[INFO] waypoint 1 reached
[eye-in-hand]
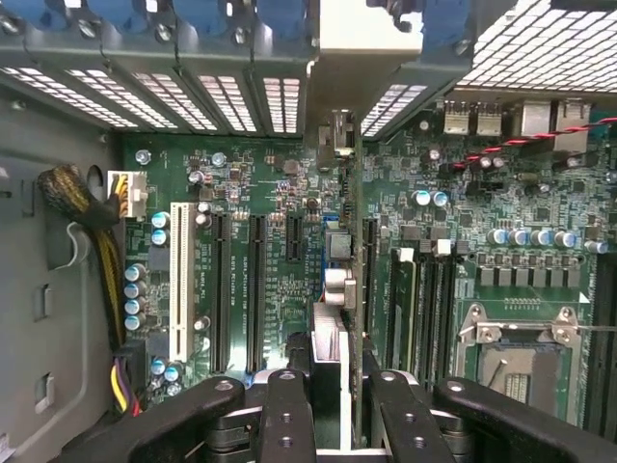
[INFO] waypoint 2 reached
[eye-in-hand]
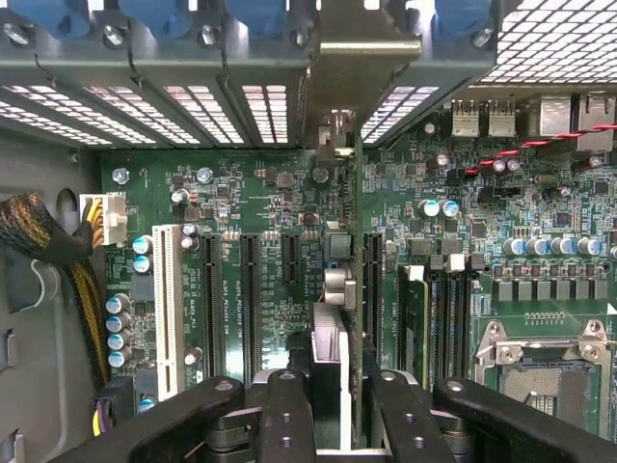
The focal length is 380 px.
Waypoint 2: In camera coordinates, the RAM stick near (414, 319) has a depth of 18.0 centimetres.
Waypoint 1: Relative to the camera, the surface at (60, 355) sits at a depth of 16.9 centimetres.
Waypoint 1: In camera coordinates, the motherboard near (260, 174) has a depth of 21.2 centimetres.
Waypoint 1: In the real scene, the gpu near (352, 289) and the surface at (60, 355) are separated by 13.8 centimetres, point to point.
